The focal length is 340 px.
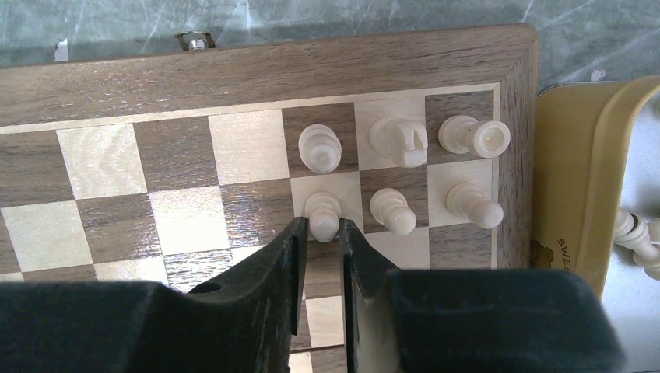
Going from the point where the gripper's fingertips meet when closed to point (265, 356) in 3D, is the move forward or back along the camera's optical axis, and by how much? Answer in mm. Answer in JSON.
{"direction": "back", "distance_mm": 80}

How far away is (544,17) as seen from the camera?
0.542 ft

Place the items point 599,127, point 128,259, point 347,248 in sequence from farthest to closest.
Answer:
point 128,259 > point 599,127 > point 347,248

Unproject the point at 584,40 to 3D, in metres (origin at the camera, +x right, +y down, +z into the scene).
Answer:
(0.126, -0.073, 0.169)

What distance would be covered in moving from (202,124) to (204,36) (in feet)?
0.12

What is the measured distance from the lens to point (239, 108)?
140mm

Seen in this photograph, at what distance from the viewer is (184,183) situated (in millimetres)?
145

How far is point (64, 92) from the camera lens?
133 millimetres

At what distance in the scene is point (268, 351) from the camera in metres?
0.07

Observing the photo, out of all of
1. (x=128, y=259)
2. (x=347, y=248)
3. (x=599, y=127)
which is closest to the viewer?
(x=347, y=248)

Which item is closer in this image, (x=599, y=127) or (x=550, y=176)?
(x=599, y=127)

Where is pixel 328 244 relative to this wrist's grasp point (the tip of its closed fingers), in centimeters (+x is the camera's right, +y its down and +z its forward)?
(0.2, 0.9, 0.8)

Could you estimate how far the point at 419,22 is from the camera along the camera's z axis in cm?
16.1

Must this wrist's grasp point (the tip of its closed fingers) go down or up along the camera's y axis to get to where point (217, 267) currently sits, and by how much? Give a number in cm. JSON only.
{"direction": "down", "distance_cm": 2.0}

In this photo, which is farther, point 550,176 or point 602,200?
point 550,176

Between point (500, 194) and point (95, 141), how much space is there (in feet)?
0.59

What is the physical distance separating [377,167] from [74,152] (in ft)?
0.42

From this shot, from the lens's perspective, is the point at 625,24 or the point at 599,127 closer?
the point at 599,127

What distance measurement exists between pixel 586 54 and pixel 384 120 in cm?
11.8

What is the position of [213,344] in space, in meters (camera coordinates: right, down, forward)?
(-0.018, 0.024, 0.050)

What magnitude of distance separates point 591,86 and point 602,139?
0.03 m

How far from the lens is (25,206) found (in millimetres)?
142

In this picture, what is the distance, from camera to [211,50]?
0.14m

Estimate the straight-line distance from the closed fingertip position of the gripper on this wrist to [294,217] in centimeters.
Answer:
1.4

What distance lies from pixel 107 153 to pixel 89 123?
0.044 ft

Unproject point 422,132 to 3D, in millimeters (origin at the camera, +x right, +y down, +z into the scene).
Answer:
(28, -17, 111)

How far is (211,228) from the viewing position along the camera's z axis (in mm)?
151
